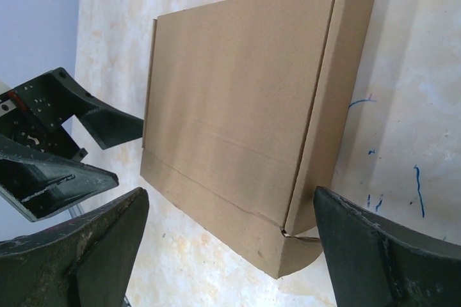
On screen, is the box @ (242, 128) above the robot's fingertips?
Yes.
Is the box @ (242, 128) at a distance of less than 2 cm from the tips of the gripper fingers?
No.
